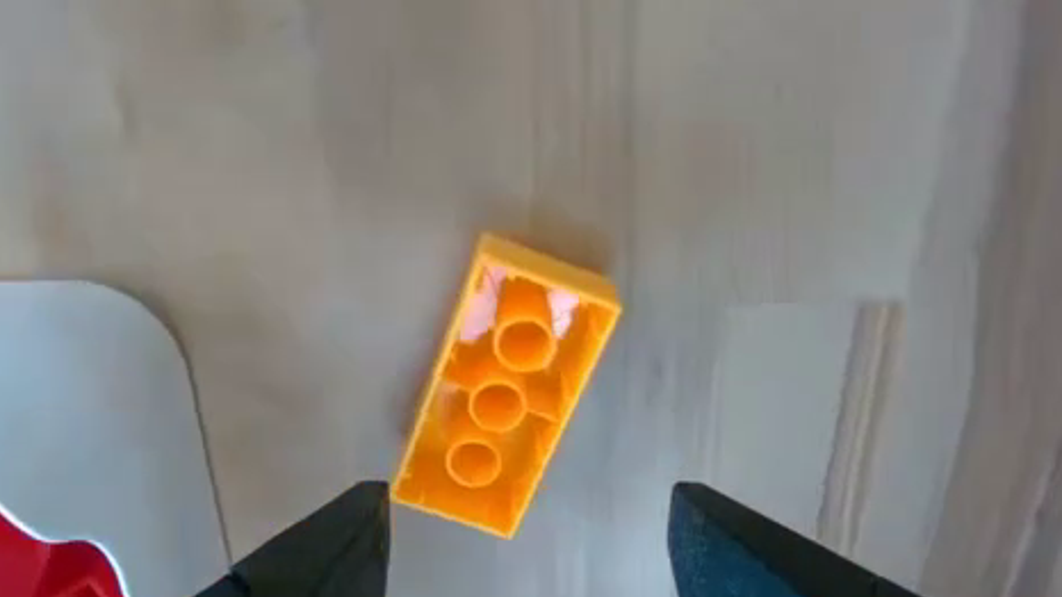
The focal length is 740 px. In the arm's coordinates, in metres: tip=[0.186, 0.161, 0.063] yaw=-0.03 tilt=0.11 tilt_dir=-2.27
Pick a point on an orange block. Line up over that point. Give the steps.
Orange block: pixel (504, 386)
Where the gripper would land: (541, 373)
Gap right in the picture ≈ -0.008 m
Gap up in the picture ≈ -0.005 m
Picture right, in the arm's axes = (cos(yaw), sin(yaw)) = (cos(-0.03), sin(-0.03)) = (1.000, -0.030)
Picture up, in the arm's axes = (-sin(yaw), cos(yaw)) = (0.030, 1.000)
Move = gap right × picture right + gap up × picture up = -0.008 × (1.000, -0.030) + (-0.005) × (0.030, 1.000) = (-0.008, -0.005) m
Target = tip + move = (0.186, 0.161) + (-0.008, -0.005) = (0.178, 0.156) m
Length of the move = √((-0.008)² + (-0.005)²) = 0.009 m
Already lined up (within 0.02 m)? 0.009 < 0.02, so yes
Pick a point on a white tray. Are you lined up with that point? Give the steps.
White tray: pixel (83, 338)
Where the gripper would land: (541, 373)
Gap right in the picture ≈ -0.098 m
Gap up in the picture ≈ 0.008 m
Picture right, in the arm's axes = (cos(yaw), sin(yaw)) = (cos(-0.03), sin(-0.03)) = (1.000, -0.030)
Picture up, in the arm's axes = (-sin(yaw), cos(yaw)) = (0.030, 1.000)
Move = gap right × picture right + gap up × picture up = -0.098 × (1.000, -0.030) + 0.008 × (0.030, 1.000) = (-0.098, 0.011) m
Target = tip + move = (0.186, 0.161) + (-0.098, 0.011) = (0.088, 0.172) m
Length of the move = √((-0.098)² + 0.011²) = 0.099 m
Lined up (within 0.02 m)? 0.099 ≥ 0.02, so no
